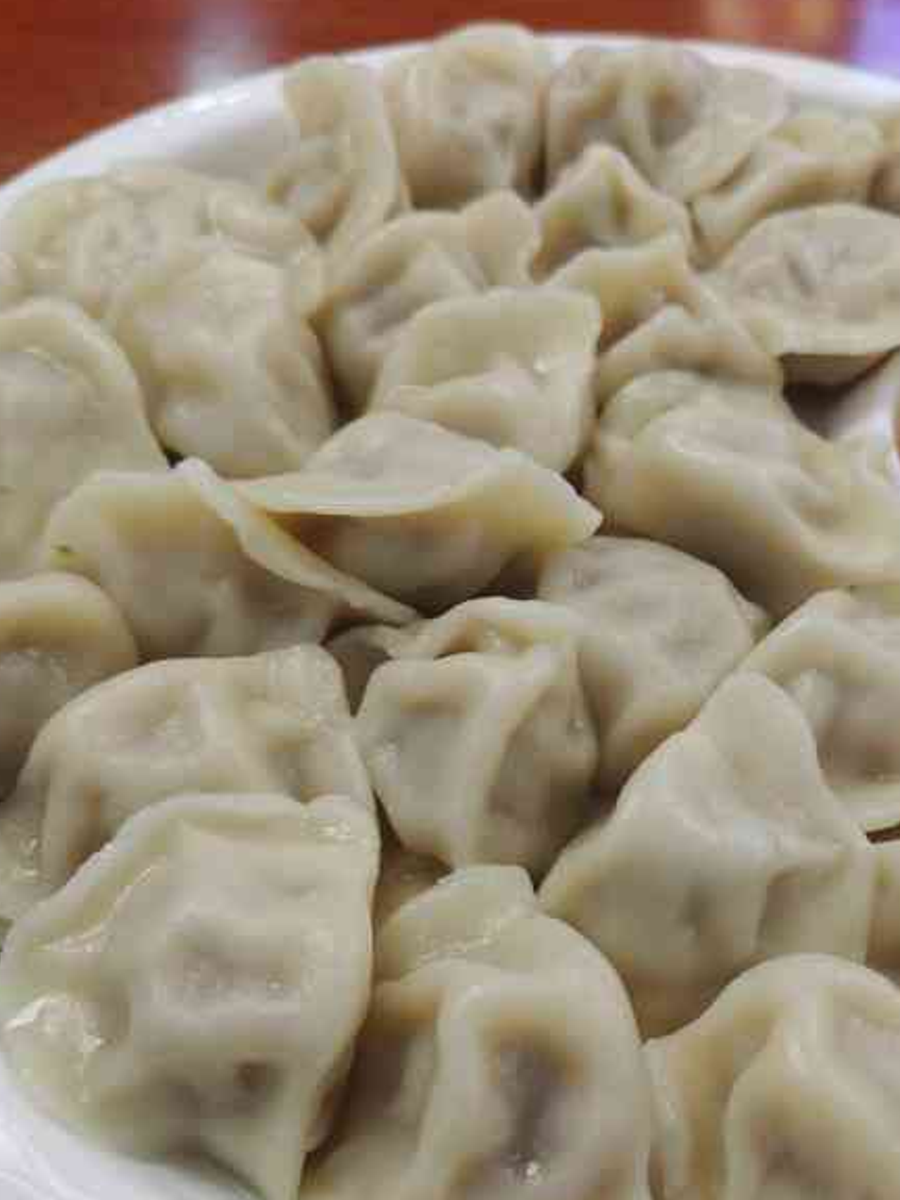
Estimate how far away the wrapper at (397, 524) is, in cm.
25.1
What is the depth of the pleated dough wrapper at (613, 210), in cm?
29.6
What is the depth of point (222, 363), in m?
0.244
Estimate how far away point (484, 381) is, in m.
0.260
